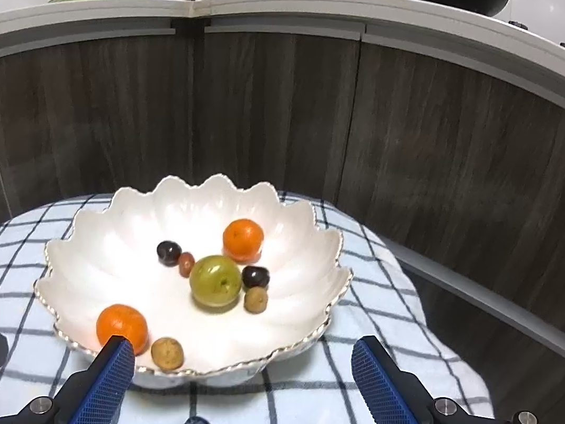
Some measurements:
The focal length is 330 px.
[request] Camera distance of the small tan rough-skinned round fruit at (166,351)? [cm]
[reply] Close to 23.4 cm.
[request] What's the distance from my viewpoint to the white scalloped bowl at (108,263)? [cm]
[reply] Estimated at 33.6 cm.
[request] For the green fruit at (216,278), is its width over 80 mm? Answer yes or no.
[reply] No
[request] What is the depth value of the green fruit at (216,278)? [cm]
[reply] The camera is 28.2 cm from the green fruit at (216,278).
